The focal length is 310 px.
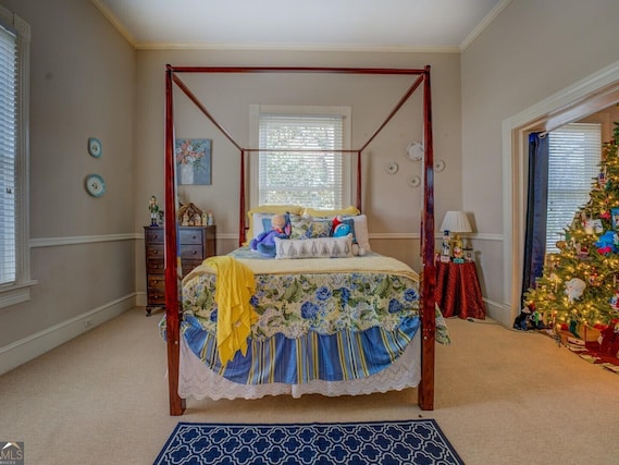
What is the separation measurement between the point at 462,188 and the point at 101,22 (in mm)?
4526

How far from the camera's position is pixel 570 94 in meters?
2.45

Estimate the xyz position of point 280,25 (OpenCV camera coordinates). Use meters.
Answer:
(-0.33, -2.28, 3.37)

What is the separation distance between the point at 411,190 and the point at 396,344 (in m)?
2.63

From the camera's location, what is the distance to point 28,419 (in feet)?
5.37

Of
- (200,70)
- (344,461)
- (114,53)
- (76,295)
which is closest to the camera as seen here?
(344,461)

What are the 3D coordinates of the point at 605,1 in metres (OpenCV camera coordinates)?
(2.08, -1.62, 2.20)

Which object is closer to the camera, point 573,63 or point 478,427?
point 478,427

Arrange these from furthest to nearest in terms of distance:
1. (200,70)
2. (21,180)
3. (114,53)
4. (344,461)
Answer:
1. (114,53)
2. (21,180)
3. (200,70)
4. (344,461)

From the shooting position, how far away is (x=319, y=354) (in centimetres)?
176

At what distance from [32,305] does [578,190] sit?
5.58 m

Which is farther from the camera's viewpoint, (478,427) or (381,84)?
(381,84)

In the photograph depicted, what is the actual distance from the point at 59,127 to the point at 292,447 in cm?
309

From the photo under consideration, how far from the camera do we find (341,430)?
1605mm

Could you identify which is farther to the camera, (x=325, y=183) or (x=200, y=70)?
(x=325, y=183)

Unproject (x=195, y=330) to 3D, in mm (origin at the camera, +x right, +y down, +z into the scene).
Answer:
(-641, 549, 1704)

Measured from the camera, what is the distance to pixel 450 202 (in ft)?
13.1

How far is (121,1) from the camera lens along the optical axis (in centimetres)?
302

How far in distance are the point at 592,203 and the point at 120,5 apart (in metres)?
4.78

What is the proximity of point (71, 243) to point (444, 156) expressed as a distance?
4249 millimetres

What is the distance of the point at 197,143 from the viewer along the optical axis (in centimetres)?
380

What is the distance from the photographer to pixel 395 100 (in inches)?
155

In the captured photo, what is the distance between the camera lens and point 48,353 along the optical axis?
246cm
